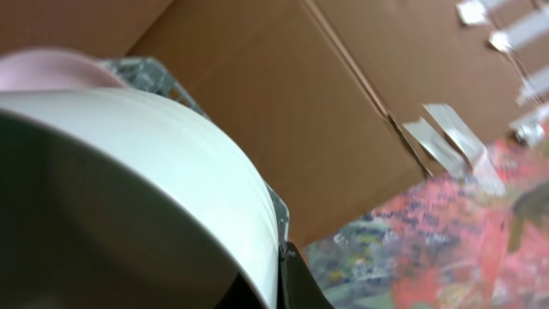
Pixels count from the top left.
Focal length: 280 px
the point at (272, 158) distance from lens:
80.3 cm
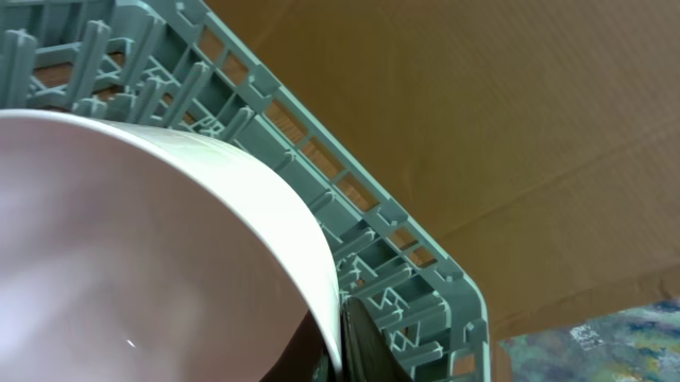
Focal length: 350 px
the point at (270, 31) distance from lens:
44.2 cm
